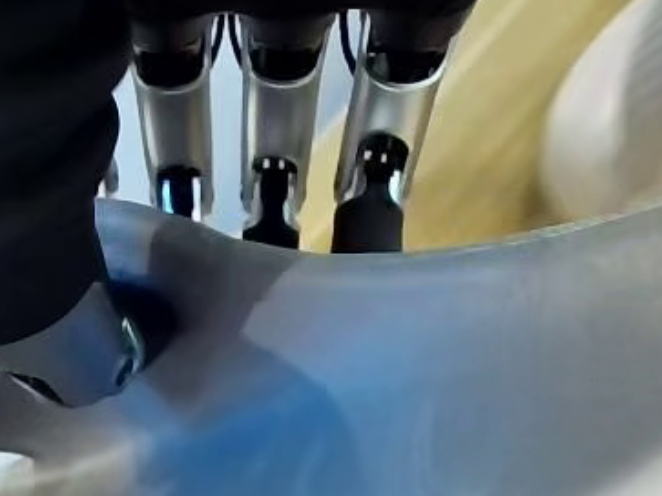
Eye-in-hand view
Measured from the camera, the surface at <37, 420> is 11 centimeters away.
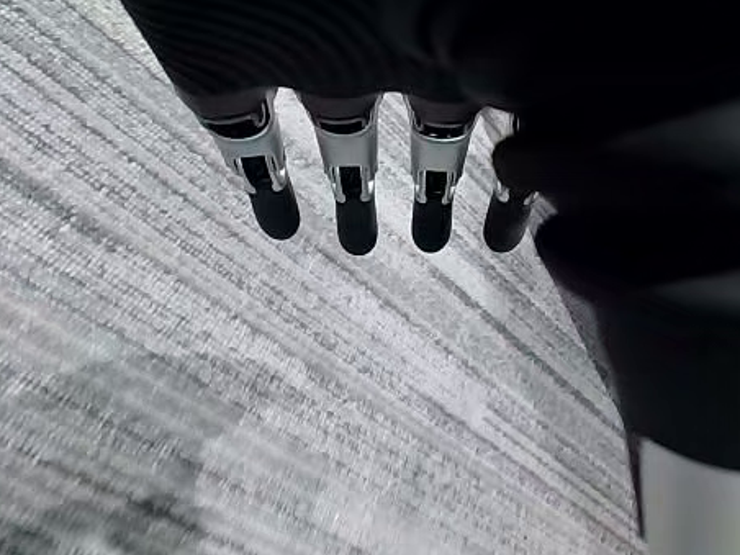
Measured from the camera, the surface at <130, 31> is 39 centimeters away.
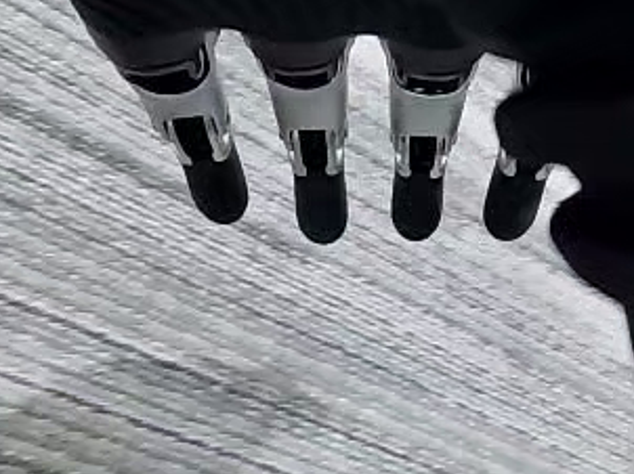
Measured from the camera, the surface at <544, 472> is 34 centimeters away.
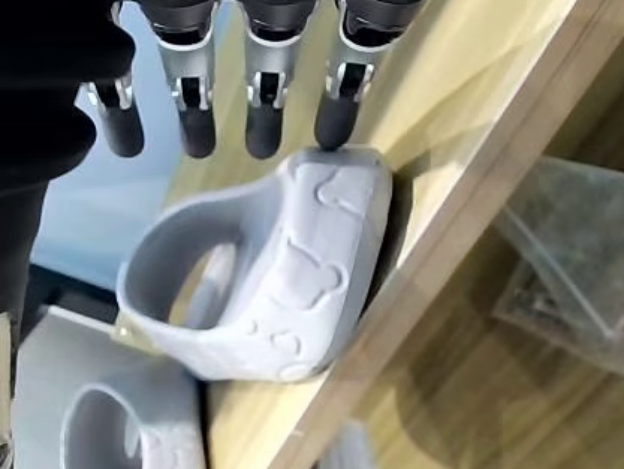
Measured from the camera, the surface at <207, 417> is 23 centimeters away.
